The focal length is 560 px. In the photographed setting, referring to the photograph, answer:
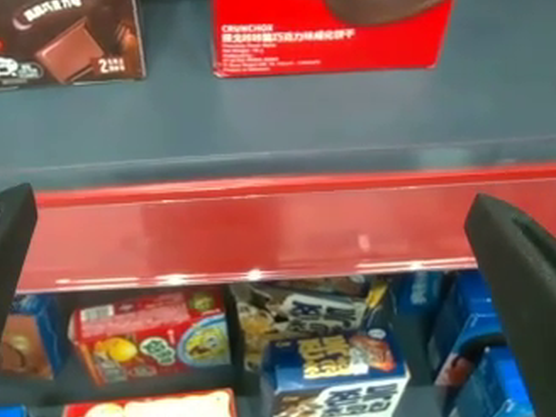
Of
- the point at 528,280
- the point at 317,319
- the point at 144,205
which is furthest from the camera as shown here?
the point at 317,319

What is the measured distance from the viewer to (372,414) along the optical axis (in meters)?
0.47

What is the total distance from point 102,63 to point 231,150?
74 millimetres

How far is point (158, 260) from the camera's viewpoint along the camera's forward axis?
0.21 meters

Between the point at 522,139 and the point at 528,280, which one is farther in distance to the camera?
the point at 522,139

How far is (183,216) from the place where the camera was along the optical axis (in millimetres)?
209

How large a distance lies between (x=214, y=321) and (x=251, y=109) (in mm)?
310

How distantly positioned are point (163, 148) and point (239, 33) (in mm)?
59

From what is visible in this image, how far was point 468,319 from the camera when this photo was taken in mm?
506

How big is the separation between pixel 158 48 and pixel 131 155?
7.5 centimetres

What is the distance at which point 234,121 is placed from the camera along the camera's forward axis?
9.24 inches

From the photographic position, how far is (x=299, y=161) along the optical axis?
222 mm

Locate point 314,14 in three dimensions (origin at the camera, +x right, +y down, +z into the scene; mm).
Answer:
(14, -79, 236)

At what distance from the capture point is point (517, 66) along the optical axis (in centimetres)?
27.0

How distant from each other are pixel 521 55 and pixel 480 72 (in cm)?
2.6

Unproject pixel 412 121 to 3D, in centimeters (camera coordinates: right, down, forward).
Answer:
(5.3, -3.5, 23.9)

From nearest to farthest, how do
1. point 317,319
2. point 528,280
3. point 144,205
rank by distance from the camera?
point 528,280 < point 144,205 < point 317,319

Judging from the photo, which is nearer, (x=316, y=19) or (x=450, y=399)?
(x=316, y=19)

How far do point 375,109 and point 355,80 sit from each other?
2.1cm

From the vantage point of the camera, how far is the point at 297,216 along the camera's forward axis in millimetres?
216

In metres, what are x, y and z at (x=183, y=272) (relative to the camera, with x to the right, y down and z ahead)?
(-0.037, 0.024, 0.213)

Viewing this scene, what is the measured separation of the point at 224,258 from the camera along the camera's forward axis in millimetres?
214

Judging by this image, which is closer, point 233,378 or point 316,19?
point 316,19
